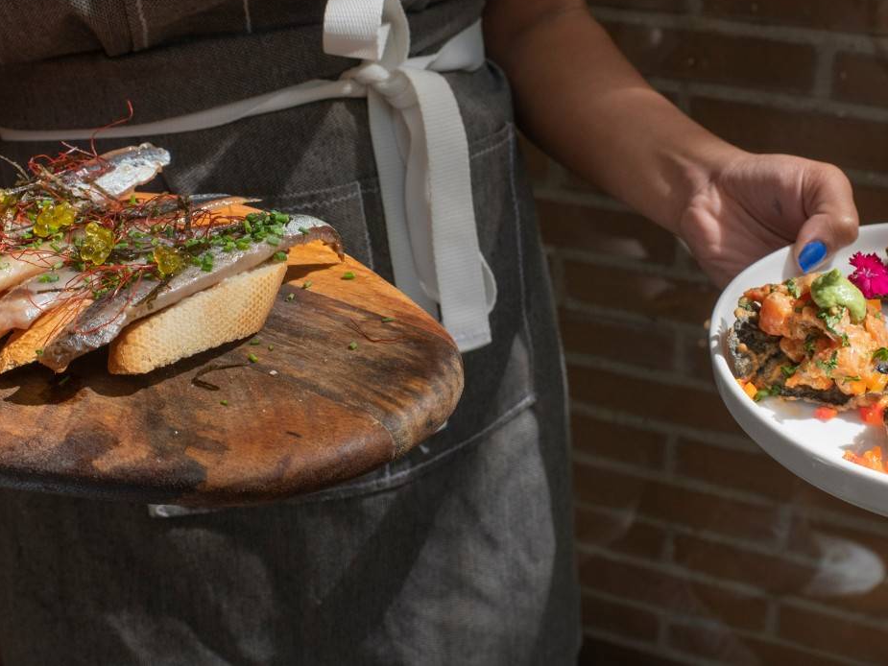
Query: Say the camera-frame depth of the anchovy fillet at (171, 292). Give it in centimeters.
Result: Roughly 68.6 cm.
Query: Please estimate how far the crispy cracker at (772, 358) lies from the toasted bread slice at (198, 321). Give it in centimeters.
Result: Roughly 25.0 cm.
